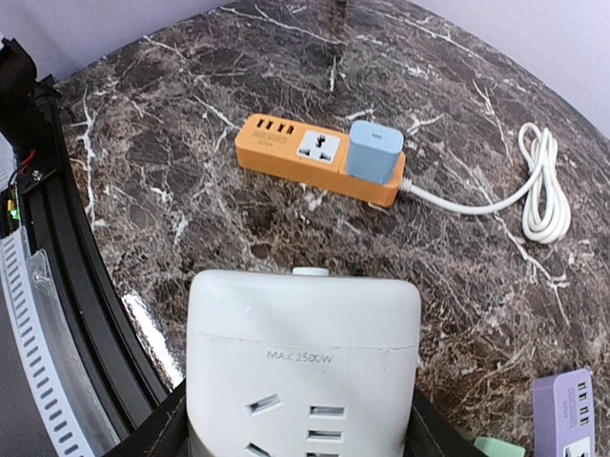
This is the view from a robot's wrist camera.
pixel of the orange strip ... (307, 153)
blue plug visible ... yes
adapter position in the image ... (303, 333)
